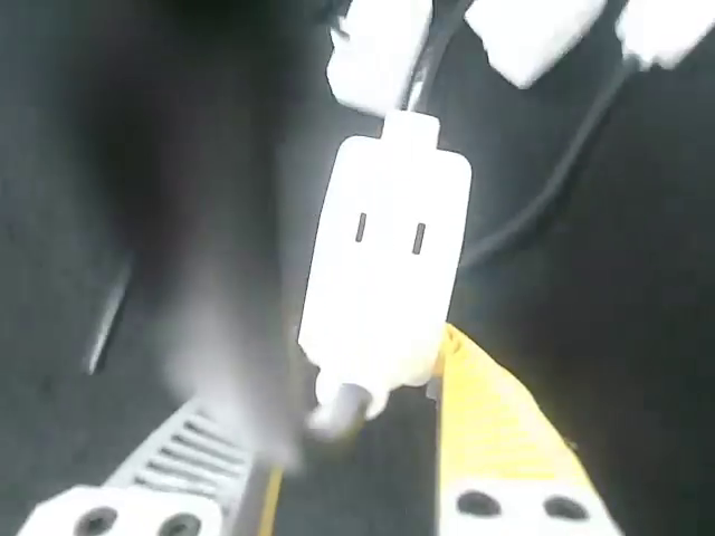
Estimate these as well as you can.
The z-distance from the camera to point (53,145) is 0.23 metres.
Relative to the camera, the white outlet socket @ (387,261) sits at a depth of 0.11 metres.
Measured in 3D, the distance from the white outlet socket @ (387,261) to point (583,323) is 0.12 metres.
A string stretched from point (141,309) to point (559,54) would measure 0.20 metres.
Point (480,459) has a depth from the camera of 0.08 metres.
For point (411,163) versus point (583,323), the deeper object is point (583,323).
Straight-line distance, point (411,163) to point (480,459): 0.06 metres.
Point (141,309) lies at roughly 0.22 metres from the camera.
